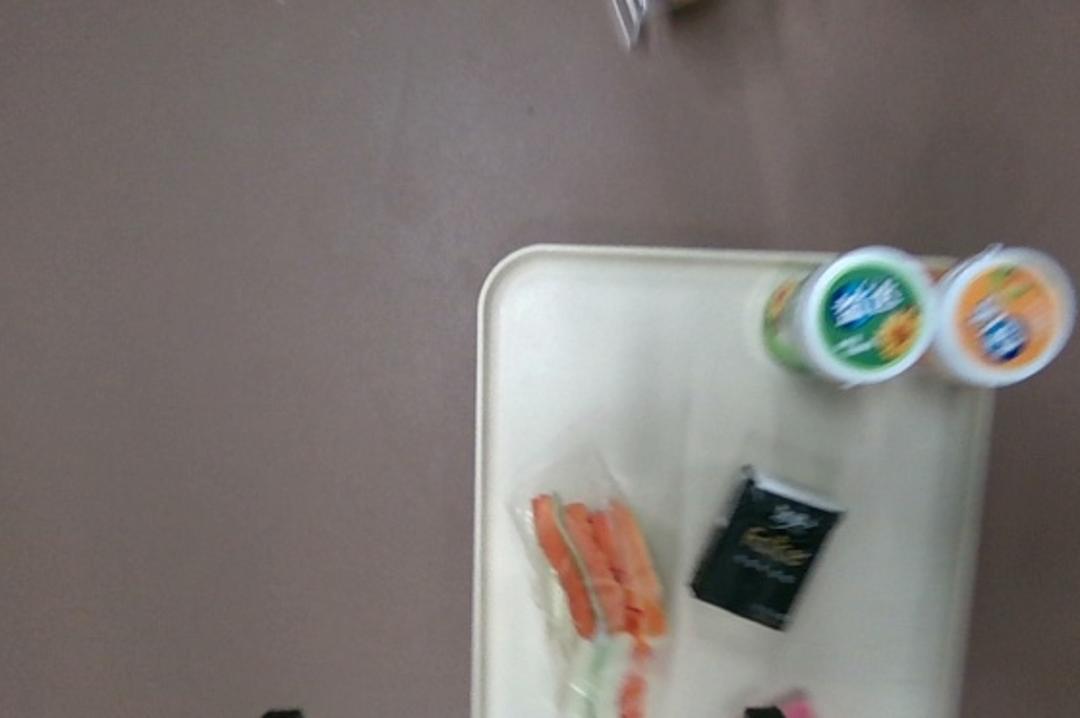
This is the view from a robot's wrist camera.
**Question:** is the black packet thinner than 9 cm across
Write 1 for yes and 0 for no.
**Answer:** 1

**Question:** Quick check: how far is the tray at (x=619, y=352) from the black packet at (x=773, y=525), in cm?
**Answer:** about 11.8 cm

